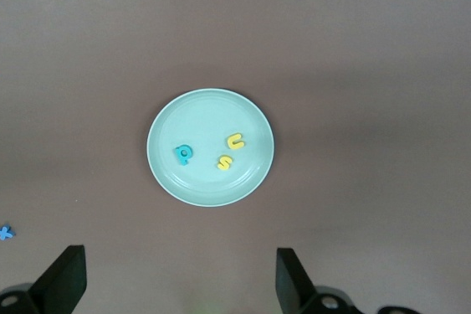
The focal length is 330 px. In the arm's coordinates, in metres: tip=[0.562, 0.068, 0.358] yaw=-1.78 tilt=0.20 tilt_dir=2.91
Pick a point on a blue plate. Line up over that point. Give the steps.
Blue plate: pixel (200, 119)
Where the gripper would land: (196, 105)
Offset right in the image ≈ 0.006 m
Offset up in the image ≈ -0.022 m
Image right, in the arm's axes = (cos(yaw), sin(yaw)) = (cos(-1.78), sin(-1.78)) = (-0.208, -0.978)
Image up, in the arm's axes = (-sin(yaw), cos(yaw)) = (0.978, -0.208)
Move = offset right * image right + offset up * image up = 0.006 * (-0.208, -0.978) + (-0.022) * (0.978, -0.208) = (-0.023, -0.001) m
Target = tip + move = (0.562, 0.068) + (-0.023, -0.001) = (0.539, 0.067) m
Distance to move = sqrt((-0.023)^2 + (-0.001)^2) = 0.023 m
Lined up before moving (within 0.02 m)? 0.023 >= 0.02, so no
